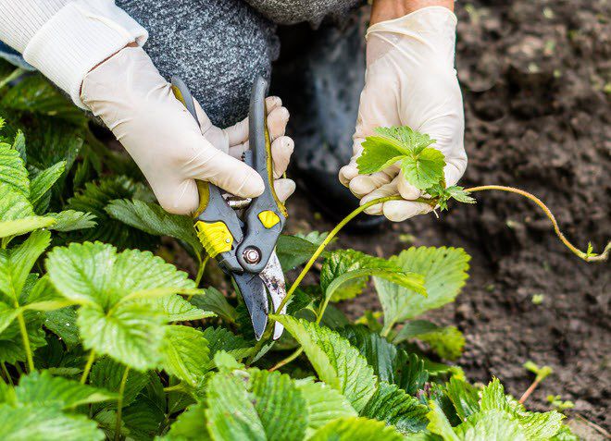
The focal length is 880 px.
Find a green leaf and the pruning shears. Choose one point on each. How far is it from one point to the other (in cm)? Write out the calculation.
Green leaf: pixel (109, 274), depth ≈ 51.3 cm
Pruning shears: pixel (250, 228), depth ≈ 66.3 cm
Gap across the image ≈ 7.7 cm
Depth gap = 66.3 − 51.3 = 15.0 cm
Total distance = √(gap across the image² + depth gap²) = √(7.7² + 15.0²) = 16.9 cm
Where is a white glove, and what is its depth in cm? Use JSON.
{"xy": [408, 103], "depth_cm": 74.2}
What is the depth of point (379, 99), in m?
0.76
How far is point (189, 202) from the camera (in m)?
0.68
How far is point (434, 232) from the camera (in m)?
0.94
